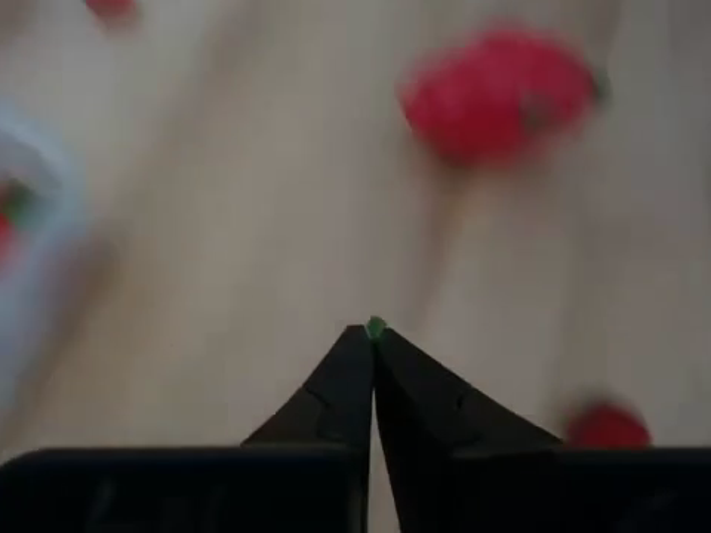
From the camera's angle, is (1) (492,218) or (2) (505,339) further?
(1) (492,218)

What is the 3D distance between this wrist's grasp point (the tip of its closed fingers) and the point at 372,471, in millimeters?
73

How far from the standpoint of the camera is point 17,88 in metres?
0.235

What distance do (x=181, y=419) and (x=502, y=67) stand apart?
173 millimetres

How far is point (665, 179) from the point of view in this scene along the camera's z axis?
21.1 cm

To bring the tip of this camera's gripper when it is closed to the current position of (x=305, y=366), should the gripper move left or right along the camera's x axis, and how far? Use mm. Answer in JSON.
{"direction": "left", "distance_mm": 22}

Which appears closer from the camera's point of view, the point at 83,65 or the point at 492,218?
the point at 492,218

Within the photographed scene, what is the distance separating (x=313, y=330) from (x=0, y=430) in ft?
0.399

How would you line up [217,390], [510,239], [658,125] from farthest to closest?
[658,125], [510,239], [217,390]

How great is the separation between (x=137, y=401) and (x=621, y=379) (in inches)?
6.97

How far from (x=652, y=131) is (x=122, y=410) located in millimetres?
252

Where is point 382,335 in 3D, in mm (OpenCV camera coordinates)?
(6, 15, 102)

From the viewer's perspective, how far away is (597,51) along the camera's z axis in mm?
241

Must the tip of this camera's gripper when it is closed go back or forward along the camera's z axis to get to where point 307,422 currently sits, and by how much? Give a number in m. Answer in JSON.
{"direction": "back", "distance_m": 0.046}

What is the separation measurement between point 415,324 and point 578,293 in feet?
0.212

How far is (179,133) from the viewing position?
22.2 centimetres

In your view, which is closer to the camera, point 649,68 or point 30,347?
point 30,347

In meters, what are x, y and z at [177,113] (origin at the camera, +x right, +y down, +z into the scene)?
(-0.087, -0.074, 0.227)

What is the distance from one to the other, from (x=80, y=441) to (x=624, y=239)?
0.734 feet

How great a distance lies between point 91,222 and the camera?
20.3 centimetres

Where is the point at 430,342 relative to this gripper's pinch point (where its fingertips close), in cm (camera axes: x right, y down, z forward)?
(2.4, 0.9, 7.2)

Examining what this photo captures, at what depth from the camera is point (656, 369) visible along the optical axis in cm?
17.9

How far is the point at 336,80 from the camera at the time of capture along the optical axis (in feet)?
0.768

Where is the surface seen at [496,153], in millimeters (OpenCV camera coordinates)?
(56, -45, 194)

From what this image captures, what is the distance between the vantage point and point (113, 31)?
25.1 cm

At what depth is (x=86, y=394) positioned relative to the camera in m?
0.173

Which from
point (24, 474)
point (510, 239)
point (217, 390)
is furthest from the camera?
point (510, 239)
